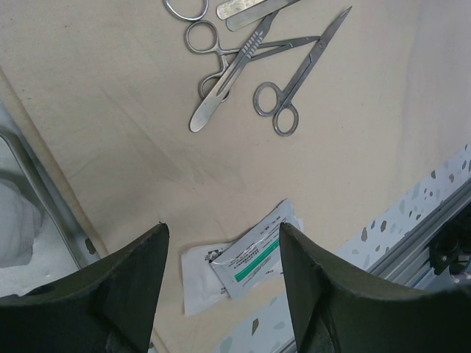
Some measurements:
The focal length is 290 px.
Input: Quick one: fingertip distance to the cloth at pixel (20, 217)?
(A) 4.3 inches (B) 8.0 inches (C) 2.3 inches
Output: (A) 4.3 inches
